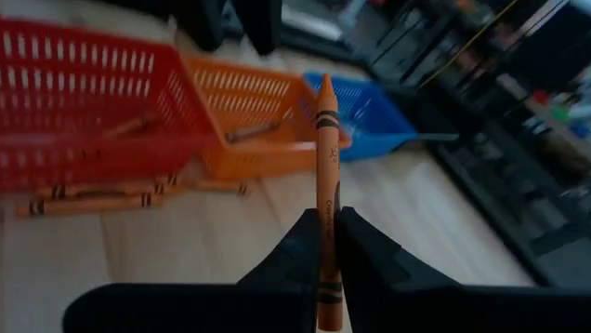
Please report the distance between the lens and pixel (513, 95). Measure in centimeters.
237.6
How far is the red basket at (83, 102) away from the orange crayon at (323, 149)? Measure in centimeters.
23.8
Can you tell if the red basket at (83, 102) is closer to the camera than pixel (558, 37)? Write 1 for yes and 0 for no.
1
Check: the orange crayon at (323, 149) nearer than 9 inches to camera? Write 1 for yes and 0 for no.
1
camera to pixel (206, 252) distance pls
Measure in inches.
8.8
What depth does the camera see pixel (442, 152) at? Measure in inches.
21.4
